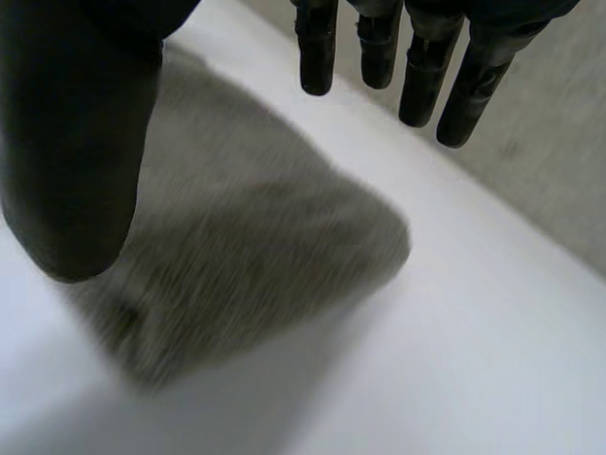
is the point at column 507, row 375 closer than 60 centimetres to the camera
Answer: yep
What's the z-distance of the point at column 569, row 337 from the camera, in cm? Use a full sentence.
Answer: From where the picture was taken, the point at column 569, row 337 is about 45.7 centimetres away.
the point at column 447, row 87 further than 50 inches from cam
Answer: nope
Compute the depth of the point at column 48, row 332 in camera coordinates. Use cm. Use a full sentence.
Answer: In this image, the depth of the point at column 48, row 332 is roughly 26.7 centimetres.
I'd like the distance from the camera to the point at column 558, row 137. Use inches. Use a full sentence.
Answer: From the lens, the point at column 558, row 137 is about 22.4 inches away.
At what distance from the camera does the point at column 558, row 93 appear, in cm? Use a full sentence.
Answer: Seen from the camera, the point at column 558, row 93 lies at a depth of 55.8 centimetres.
